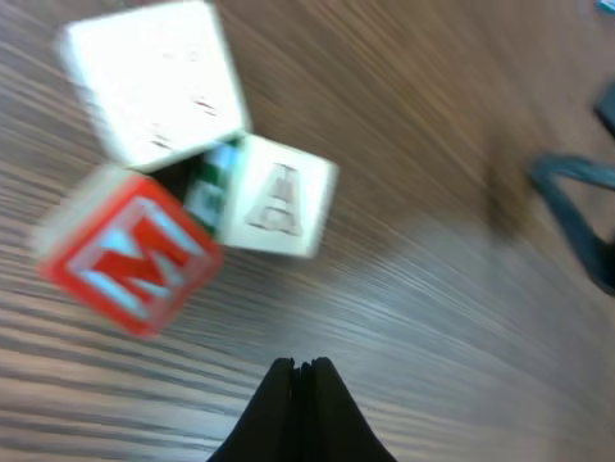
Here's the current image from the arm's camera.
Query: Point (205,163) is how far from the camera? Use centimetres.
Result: 11.7 centimetres
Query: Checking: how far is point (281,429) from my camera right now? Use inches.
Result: 2.5 inches
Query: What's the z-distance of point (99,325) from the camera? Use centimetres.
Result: 12.3 centimetres
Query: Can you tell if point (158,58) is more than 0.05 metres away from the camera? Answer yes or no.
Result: yes
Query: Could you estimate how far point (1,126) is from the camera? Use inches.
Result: 3.9 inches
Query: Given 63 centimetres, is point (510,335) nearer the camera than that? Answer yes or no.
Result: yes
